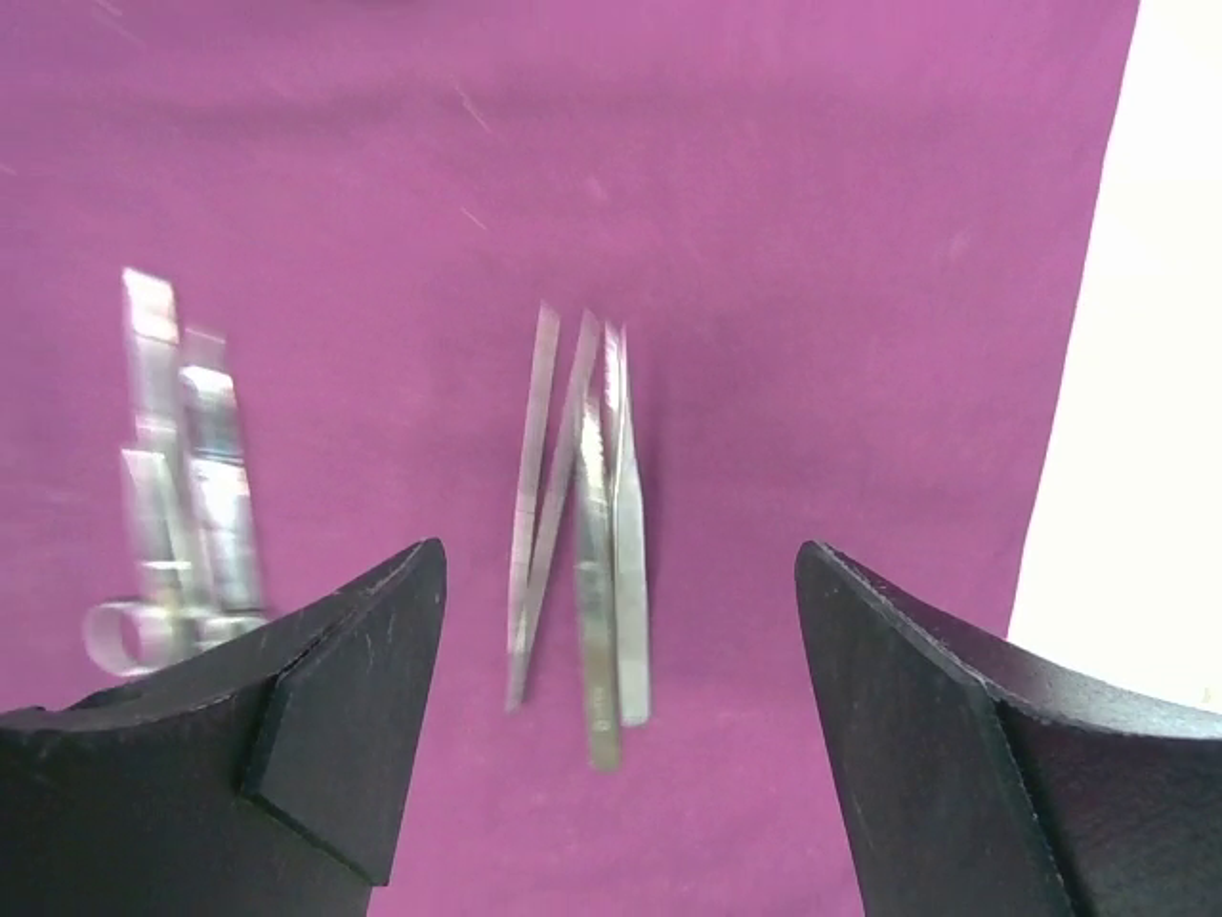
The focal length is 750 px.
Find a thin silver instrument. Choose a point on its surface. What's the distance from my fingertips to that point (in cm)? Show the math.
Where the fingertips would meet: at (619, 560), depth ≈ 14.9 cm
Thin silver instrument: at (625, 476), depth ≈ 22.7 cm
Forward = object depth - fingertip depth = 22.7 - 14.9 = 7.8 cm
Right of the fingertips ≈ 0.1 cm
Down from the fingertips ≈ -1.6 cm
Straight-line distance = sqrt(forward^2 + right^2 + down^2) = sqrt(7.8^2 + 0.1^2 + (-1.6)^2) = 8.0 cm
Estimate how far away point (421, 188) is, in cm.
21.1
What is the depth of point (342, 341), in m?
0.225
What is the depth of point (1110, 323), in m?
0.204
